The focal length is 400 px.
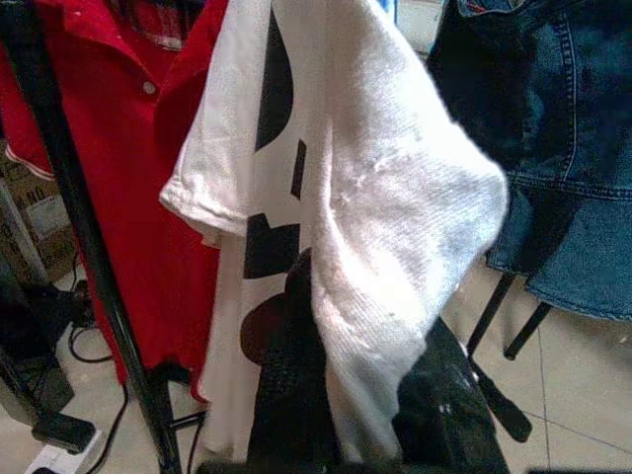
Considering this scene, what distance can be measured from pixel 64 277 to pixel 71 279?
2.0cm

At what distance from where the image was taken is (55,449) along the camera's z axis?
677 mm

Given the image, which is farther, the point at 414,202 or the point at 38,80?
the point at 38,80

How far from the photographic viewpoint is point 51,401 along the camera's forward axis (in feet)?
2.459

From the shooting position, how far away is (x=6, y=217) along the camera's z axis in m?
0.805

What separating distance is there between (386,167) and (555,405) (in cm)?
103.9

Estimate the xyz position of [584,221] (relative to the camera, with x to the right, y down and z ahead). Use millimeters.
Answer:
(291, -17, 434)

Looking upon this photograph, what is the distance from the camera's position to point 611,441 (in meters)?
0.819

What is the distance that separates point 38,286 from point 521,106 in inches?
39.31

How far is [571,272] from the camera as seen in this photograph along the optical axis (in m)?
0.441

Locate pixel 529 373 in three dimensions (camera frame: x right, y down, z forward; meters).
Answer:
(0.497, 0.322, 0.932)

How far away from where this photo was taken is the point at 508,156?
0.488 metres

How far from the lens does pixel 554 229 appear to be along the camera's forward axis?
0.466 meters

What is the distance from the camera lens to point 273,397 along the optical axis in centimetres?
6.3

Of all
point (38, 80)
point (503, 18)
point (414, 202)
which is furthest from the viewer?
point (503, 18)

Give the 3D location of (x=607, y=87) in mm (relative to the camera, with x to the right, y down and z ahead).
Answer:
(283, -147, 387)

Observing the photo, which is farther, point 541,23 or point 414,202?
point 541,23

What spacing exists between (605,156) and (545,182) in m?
0.067

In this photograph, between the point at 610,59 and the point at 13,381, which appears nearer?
the point at 610,59

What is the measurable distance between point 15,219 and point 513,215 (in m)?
0.946

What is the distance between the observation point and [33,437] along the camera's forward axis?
2.299 feet

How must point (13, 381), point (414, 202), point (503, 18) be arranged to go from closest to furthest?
1. point (414, 202)
2. point (503, 18)
3. point (13, 381)

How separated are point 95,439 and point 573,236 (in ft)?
2.748
